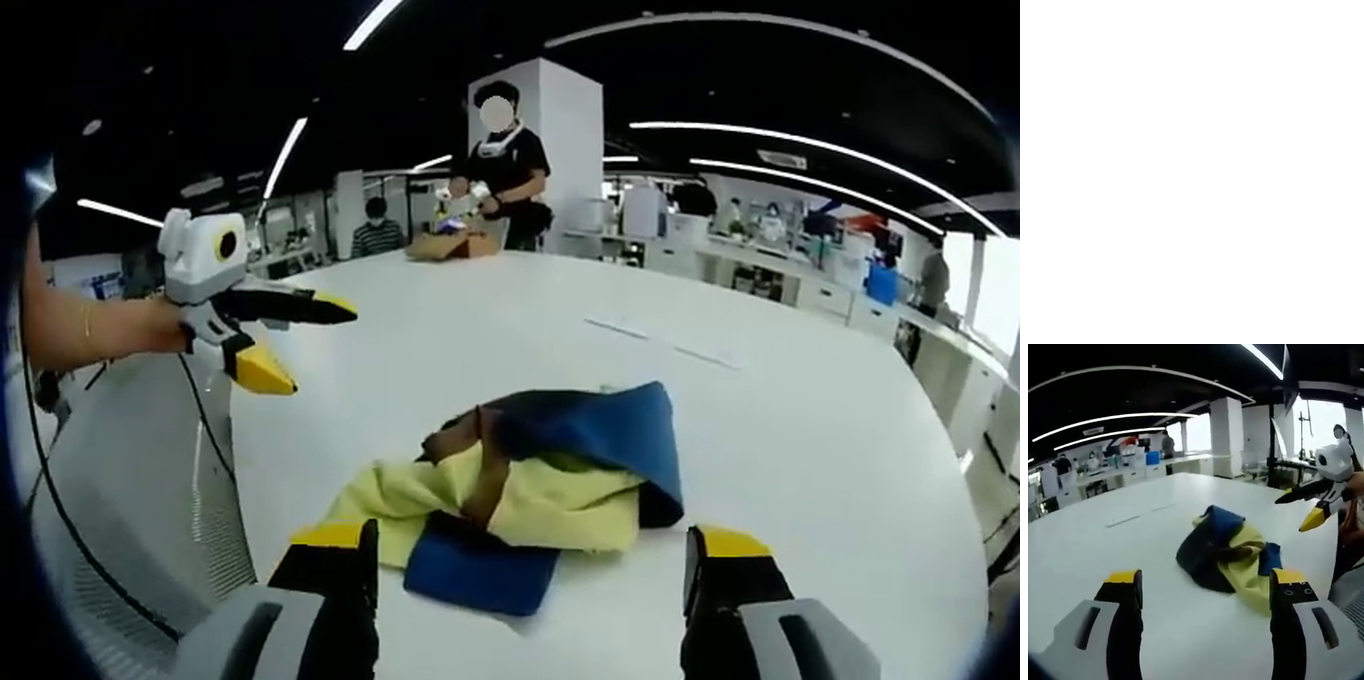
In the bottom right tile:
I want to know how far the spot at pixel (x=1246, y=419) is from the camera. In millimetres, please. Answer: about 4079 millimetres
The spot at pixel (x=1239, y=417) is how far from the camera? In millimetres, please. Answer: about 3719 millimetres
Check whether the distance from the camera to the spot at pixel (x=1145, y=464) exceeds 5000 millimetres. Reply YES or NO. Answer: NO
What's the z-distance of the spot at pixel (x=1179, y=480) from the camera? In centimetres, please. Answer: about 102.5 centimetres
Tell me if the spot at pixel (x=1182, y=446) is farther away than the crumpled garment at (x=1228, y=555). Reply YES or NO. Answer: YES
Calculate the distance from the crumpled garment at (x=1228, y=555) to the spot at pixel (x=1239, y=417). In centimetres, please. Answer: about 473.5 centimetres
